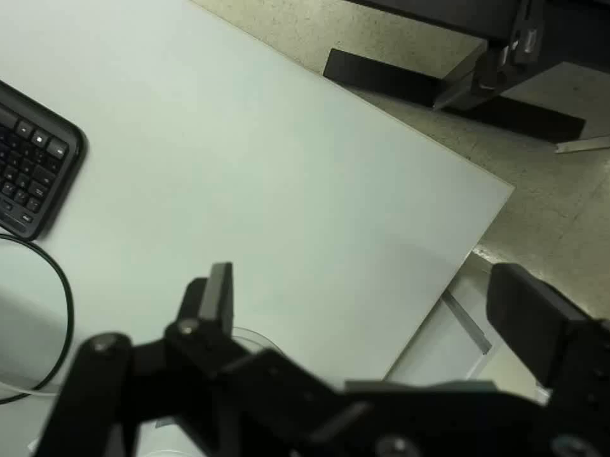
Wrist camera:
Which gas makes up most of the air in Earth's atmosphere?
Nitrogen
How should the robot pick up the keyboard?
Grip it gently by its outer edges, without pressing the keys, and lift it slowly so that it stays level.
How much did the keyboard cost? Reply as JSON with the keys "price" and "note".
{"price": null, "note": "The photo can't show what the keyboard cost."}
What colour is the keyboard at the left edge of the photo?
The keyboard is black.
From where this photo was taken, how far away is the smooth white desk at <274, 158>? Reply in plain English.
567 mm or so.
